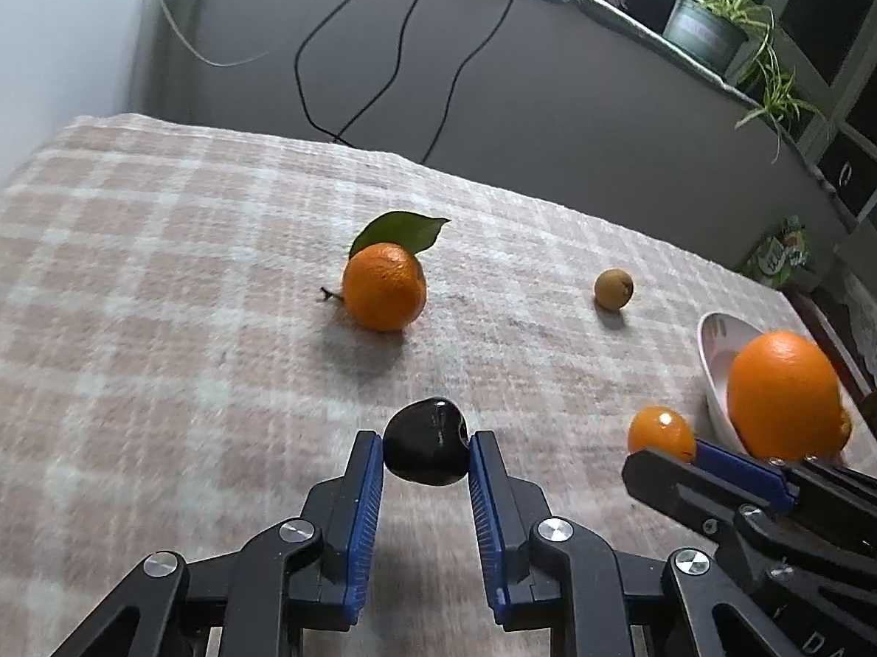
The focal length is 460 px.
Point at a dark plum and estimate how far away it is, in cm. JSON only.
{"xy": [428, 441], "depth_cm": 12.0}
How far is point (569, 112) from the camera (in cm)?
57.4
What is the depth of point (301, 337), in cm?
17.9
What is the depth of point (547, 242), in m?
0.309
